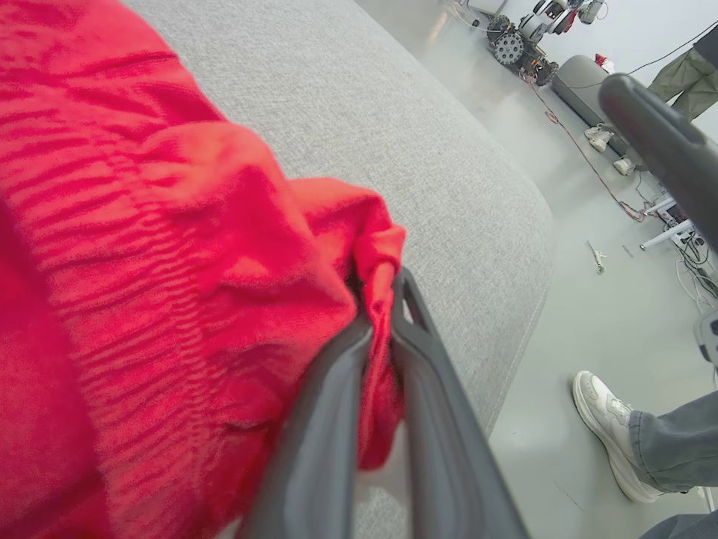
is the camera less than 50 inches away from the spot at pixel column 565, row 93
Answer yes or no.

No

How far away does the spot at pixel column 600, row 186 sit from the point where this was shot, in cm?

208.9 centimetres

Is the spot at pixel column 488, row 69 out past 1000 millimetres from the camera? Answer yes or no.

Yes

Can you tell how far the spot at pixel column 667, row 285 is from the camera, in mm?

1741 millimetres

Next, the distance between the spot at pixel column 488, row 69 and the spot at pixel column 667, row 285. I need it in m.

1.623 metres

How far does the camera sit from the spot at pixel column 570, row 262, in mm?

1374 millimetres

